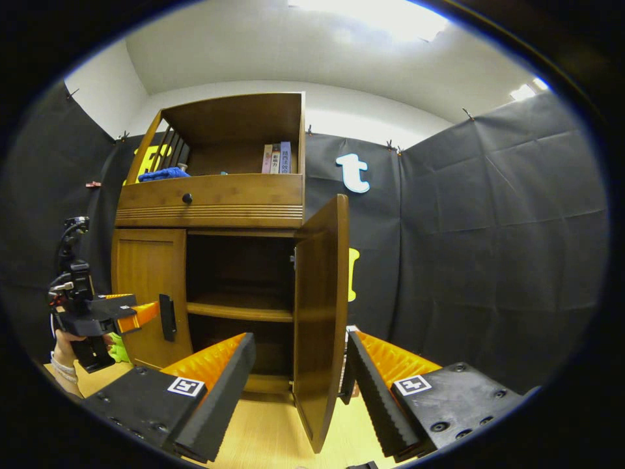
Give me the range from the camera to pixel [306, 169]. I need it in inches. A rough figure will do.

Maybe 42in.

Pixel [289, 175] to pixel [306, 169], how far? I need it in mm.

The distance is about 634mm.

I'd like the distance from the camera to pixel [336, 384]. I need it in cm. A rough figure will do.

Roughly 16cm.

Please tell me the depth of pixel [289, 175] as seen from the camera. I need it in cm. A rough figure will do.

Approximately 49cm.

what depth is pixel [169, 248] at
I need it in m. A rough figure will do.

0.42m.

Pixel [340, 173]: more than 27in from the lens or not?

Yes

